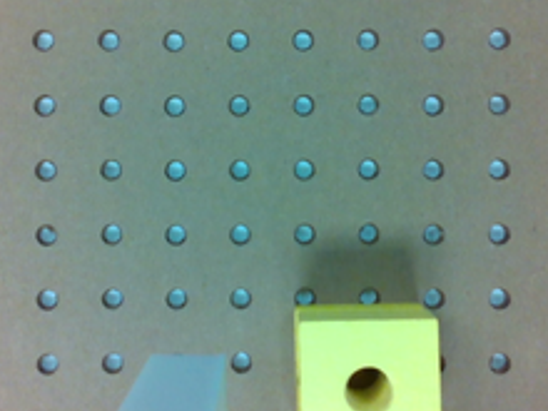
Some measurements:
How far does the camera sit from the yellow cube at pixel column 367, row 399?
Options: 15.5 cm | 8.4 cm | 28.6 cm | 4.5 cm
28.6 cm
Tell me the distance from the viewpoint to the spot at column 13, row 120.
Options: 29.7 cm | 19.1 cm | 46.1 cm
29.7 cm
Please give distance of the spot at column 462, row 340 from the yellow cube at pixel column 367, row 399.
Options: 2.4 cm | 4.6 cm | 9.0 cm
4.6 cm
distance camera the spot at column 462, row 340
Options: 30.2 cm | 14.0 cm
30.2 cm
